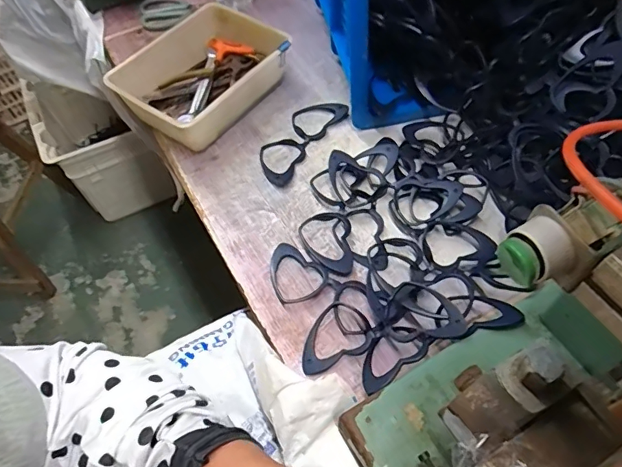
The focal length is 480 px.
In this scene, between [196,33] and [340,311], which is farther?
[196,33]

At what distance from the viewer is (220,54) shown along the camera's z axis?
2.151 feet

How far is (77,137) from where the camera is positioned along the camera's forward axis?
1520 millimetres

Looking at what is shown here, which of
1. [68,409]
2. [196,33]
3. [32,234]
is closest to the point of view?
[68,409]

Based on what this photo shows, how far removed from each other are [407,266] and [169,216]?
1.11 meters

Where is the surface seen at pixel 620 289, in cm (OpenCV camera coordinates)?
(10.5, 1.9, 16.3)

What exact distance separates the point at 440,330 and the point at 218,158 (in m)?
0.34

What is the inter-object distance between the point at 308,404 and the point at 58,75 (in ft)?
3.78

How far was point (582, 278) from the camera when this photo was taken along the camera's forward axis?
178 mm

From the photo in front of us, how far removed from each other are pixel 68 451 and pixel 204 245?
3.781ft

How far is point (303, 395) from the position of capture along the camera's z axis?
0.41m

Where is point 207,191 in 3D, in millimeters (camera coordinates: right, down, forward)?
(-123, -50, 572)

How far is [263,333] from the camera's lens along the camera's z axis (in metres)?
0.48

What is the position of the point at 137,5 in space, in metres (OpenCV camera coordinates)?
(-0.282, -0.371, 0.783)

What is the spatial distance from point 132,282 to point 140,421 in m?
1.15

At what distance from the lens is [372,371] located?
44.0cm

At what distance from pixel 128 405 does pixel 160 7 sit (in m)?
0.70

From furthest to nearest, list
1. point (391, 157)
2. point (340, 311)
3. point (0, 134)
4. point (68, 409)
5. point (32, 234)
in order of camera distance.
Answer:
point (32, 234)
point (0, 134)
point (391, 157)
point (340, 311)
point (68, 409)

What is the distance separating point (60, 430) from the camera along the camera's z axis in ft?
0.91

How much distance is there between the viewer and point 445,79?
1.985ft

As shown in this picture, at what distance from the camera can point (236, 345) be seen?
0.52 meters

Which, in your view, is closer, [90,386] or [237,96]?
[90,386]

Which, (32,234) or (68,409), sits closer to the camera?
(68,409)
